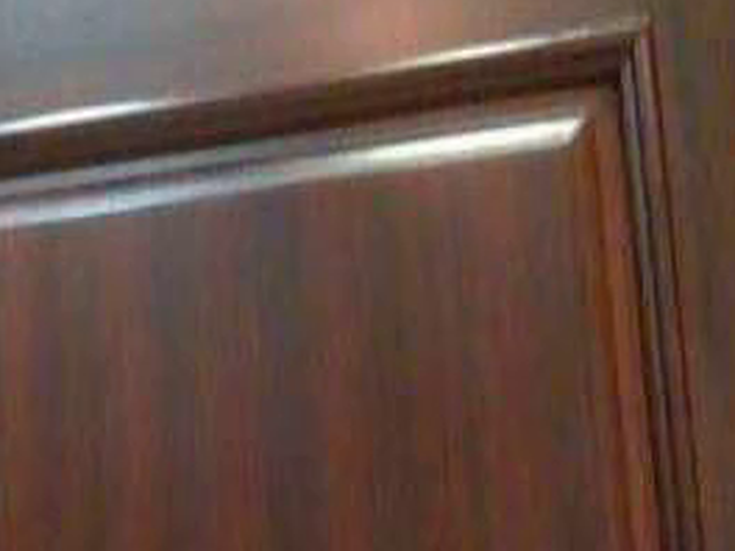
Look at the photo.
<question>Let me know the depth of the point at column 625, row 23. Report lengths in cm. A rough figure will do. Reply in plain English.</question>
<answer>The camera is separated from the point at column 625, row 23 by 55 centimetres.</answer>
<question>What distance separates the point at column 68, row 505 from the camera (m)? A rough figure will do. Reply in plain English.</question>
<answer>The point at column 68, row 505 is at a depth of 0.51 metres.</answer>
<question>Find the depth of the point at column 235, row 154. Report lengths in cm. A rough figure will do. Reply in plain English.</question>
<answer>The depth of the point at column 235, row 154 is 54 centimetres.</answer>
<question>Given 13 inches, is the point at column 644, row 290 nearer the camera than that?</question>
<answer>no</answer>
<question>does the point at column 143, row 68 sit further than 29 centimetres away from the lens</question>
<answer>yes</answer>
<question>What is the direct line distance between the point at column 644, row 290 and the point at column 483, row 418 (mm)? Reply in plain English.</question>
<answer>The actual distance between the point at column 644, row 290 and the point at column 483, row 418 is close to 101 millimetres.</answer>
